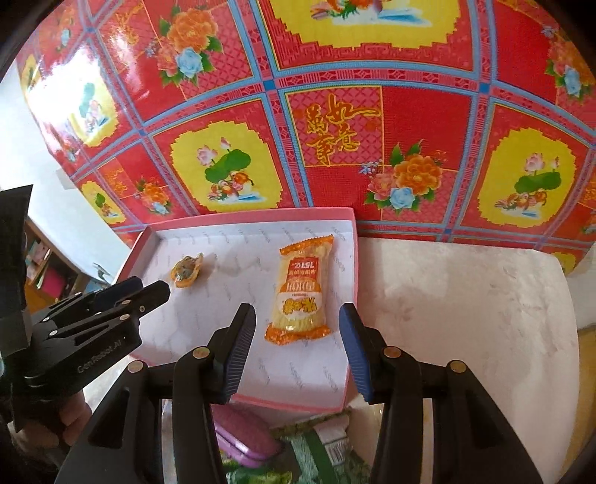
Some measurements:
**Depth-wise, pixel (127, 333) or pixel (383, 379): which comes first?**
pixel (383, 379)

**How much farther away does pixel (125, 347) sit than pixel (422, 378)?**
2.5 cm

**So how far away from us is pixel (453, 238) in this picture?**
20.2 cm

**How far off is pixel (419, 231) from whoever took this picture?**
20.9 cm

